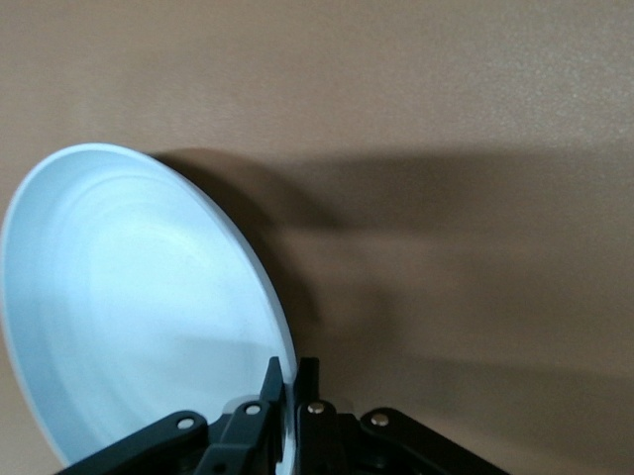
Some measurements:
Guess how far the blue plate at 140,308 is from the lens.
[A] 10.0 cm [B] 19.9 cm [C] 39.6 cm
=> [B]
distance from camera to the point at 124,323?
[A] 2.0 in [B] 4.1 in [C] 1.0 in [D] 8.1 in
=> [D]
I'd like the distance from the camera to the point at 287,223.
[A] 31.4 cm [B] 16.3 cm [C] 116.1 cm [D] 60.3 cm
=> [B]
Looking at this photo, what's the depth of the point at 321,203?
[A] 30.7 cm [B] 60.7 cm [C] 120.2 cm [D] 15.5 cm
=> [D]
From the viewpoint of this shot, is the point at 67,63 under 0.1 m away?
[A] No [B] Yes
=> [A]
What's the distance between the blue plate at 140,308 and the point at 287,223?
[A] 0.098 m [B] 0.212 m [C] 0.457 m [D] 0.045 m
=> [A]
